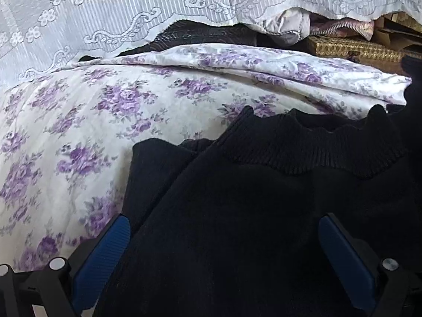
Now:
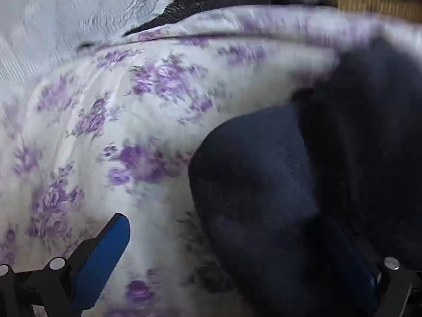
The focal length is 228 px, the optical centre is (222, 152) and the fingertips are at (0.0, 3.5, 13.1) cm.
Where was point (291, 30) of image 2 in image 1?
[240, 70]
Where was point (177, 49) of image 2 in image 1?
[144, 76]
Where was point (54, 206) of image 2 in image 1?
[21, 178]
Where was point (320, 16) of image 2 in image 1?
[271, 59]
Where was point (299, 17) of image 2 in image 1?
[250, 59]
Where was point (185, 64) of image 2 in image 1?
[143, 90]
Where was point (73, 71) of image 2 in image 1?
[65, 80]
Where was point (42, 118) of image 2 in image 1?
[34, 113]
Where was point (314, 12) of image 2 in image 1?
[271, 54]
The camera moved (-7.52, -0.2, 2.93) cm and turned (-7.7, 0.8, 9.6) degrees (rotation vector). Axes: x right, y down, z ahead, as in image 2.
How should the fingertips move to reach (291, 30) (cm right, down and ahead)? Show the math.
Same point in image 1: (240, 70)
Lens distortion: too large to triangulate
Estimated depth ≈ 21.2 cm
Right of the camera ≈ 7.4 cm
Down from the camera ≈ -13.0 cm
From the fingertips = (right, down, depth) - fingertips = (7.4, -13.0, 21.2) - (0.0, 3.5, 13.1) = (7.4, -16.5, 8.1) cm
If I closed now, would that point be between the fingertips? no
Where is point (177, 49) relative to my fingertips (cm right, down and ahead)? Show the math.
Same point in image 1: (144, 76)
Lens distortion: too large to triangulate
Estimated depth ≈ 23.6 cm
Right of the camera ≈ -5.1 cm
Down from the camera ≈ -11.6 cm
From the fingertips = (right, down, depth) - fingertips = (-5.1, -11.6, 23.6) - (0.0, 3.5, 13.1) = (-5.1, -15.1, 10.5) cm
If I closed now, would that point be between the fingertips? no
